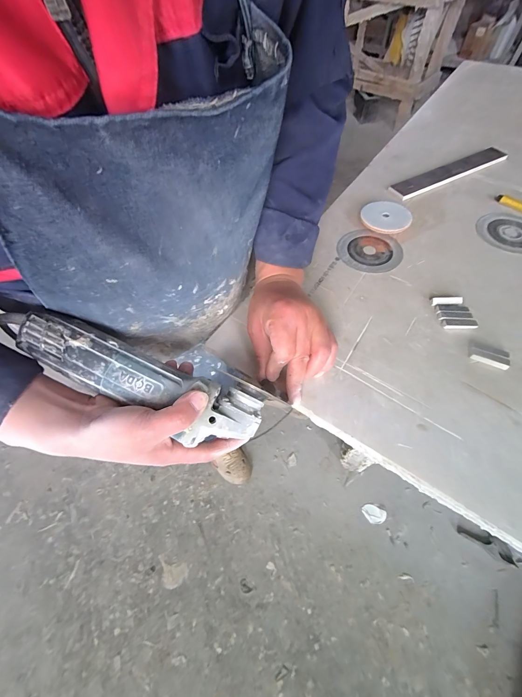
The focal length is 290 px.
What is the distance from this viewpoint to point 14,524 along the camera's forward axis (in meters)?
1.091

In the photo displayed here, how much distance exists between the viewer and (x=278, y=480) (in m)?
1.095

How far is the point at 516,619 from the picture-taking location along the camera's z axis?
0.847m

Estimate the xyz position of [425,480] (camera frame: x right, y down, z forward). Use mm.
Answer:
(157, 126, 277)

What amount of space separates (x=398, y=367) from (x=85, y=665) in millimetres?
1230

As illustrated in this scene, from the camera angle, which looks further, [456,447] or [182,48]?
[456,447]

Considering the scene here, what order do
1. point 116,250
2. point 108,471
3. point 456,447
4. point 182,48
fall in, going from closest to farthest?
1. point 182,48
2. point 116,250
3. point 456,447
4. point 108,471

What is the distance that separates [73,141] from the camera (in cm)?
15.5

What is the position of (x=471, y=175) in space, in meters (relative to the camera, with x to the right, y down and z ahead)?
(0.402, -0.330, 0.553)

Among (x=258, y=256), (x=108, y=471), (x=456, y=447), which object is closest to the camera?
(x=456, y=447)

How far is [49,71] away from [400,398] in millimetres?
370

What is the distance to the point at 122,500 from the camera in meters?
1.107

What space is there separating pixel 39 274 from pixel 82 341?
0.092m

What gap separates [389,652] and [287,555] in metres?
0.358

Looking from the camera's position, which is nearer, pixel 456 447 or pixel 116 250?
pixel 116 250

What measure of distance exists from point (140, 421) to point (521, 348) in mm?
430

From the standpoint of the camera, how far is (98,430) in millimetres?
254

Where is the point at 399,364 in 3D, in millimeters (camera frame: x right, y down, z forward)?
(166, 19, 347)

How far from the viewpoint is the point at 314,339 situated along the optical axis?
0.309m

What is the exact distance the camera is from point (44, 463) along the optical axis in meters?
1.178

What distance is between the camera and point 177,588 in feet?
3.069

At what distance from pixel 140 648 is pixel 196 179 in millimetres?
1250

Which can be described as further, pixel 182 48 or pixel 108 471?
pixel 108 471
